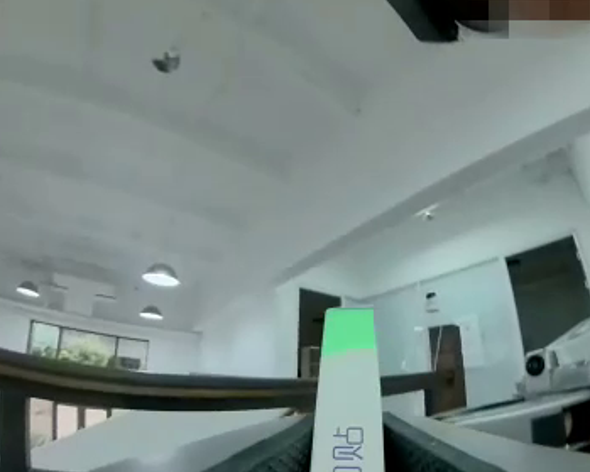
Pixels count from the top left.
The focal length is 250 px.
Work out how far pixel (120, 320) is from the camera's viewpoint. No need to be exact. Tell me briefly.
In this image, the depth of pixel (120, 320) is roughly 23 feet.

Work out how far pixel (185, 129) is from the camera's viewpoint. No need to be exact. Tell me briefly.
In this image, the depth of pixel (185, 129) is roughly 12 feet.

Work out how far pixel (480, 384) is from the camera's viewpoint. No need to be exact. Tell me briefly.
In this image, the depth of pixel (480, 384) is roughly 9 feet.

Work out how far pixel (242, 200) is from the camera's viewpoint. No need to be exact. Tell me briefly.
In this image, the depth of pixel (242, 200) is roughly 16 feet.

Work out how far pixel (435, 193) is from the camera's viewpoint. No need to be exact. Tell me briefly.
In this image, the depth of pixel (435, 193) is roughly 6 feet.

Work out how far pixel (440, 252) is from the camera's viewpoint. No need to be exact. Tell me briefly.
In this image, the depth of pixel (440, 252) is roughly 13 feet.

